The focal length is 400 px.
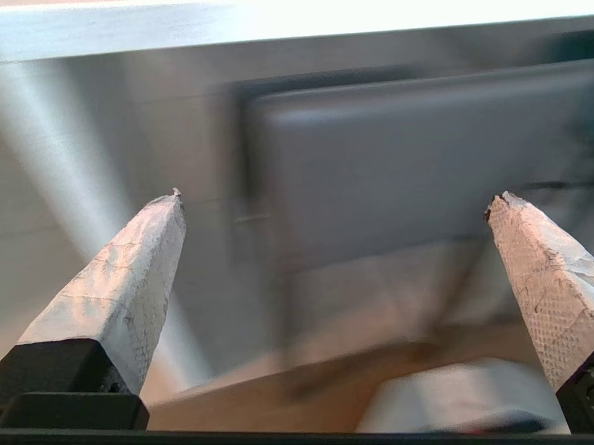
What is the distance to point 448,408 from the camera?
0.68 metres

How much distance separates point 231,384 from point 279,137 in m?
0.77

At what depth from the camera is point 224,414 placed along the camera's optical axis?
898mm

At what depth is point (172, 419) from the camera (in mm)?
888

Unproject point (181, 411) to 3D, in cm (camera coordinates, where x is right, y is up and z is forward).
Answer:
(-26.2, -43.0, 89.9)

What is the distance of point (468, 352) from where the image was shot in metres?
1.00

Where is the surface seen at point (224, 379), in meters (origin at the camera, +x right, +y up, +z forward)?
(-0.172, -0.375, 0.949)

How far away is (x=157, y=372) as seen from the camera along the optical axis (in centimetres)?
96.2

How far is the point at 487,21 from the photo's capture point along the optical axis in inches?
14.09

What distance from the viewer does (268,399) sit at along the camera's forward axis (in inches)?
36.24

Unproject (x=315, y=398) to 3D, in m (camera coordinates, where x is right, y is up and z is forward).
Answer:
(0.045, -0.412, 0.924)

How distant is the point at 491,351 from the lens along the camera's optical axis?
100.1 centimetres

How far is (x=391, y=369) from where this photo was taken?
96.8cm
